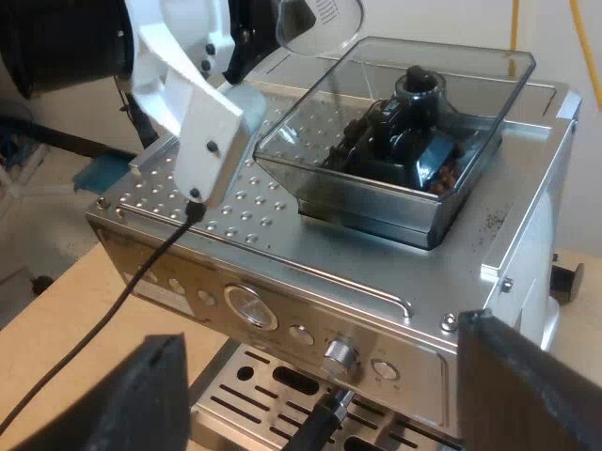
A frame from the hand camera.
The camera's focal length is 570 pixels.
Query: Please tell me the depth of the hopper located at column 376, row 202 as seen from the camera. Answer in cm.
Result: Approximately 34.1 centimeters
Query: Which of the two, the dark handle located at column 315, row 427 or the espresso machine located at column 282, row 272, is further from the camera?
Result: The dark handle
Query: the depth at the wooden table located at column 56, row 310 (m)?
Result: Approximately 0.841 meters
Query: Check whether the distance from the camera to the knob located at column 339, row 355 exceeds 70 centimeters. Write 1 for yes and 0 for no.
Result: 0
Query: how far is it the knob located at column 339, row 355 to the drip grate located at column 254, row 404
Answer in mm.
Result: Approximately 277 millimeters
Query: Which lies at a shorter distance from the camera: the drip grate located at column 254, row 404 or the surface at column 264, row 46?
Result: The surface at column 264, row 46
